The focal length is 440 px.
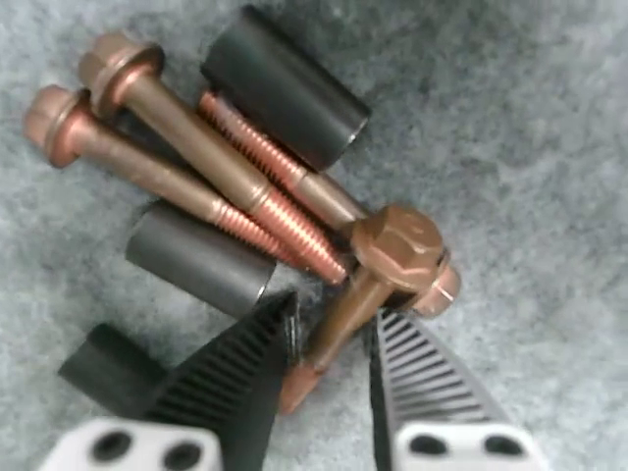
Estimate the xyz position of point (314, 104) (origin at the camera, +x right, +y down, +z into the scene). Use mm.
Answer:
(0, -26, 88)

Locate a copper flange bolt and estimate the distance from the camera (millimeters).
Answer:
[398,251], 90 millimeters

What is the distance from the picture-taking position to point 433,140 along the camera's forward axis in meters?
0.101

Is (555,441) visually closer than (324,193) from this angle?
No

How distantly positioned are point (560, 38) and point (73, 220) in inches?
4.82

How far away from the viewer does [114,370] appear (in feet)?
0.392

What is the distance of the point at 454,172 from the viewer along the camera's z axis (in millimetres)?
103

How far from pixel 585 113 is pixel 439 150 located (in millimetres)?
31

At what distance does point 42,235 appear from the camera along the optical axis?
11.9 centimetres

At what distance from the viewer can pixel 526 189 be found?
10.3cm

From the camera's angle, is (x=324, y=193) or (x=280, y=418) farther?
(x=280, y=418)

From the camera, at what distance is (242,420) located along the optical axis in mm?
85

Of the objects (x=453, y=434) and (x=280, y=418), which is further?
(x=280, y=418)

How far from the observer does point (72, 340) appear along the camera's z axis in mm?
131

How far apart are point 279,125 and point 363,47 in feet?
0.083

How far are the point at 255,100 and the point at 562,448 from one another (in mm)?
126

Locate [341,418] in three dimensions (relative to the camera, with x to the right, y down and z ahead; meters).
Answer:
(0.008, 0.054, 0.132)

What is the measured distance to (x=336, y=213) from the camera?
101 mm
